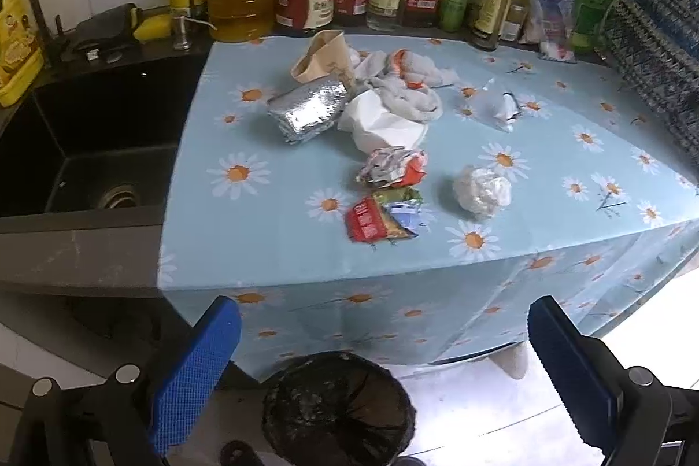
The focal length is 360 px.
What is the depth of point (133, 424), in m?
0.049
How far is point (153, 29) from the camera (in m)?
0.478
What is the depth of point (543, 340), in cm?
9.7
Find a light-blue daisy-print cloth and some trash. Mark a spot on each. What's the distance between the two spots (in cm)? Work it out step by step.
Light-blue daisy-print cloth: pixel (608, 210), depth ≈ 39.8 cm
Trash: pixel (483, 192), depth ≈ 33.0 cm
Offset across the image ≈ 19.6 cm
Depth offset = 39.8 - 33.0 = 6.8 cm
Total distance = sqrt(offset across the image^2 + depth offset^2) = sqrt(19.6^2 + 6.8^2) = 20.7 cm
